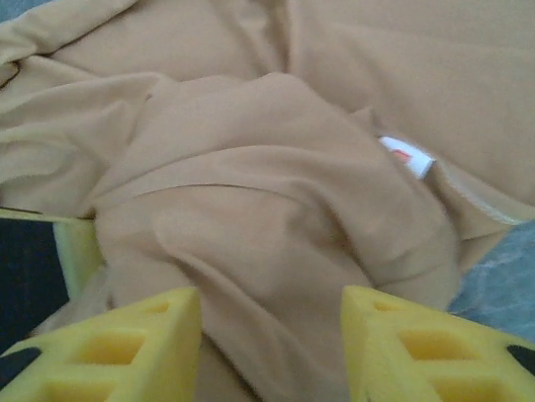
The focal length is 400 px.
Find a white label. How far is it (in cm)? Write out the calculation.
Position in the image: (419, 161)
Edge pixels: (393, 138), (428, 170)
Size in pixels = √((428 - 393)² + (170 - 138)²) = 47 px
Physical size ≈ 2.2 cm
Distance from the camera = focal length · physical size / size in pixels = 400 · 2.2 / 47 = 18.7 cm
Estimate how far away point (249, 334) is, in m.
0.131
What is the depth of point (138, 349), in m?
0.069
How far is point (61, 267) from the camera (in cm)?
18.0
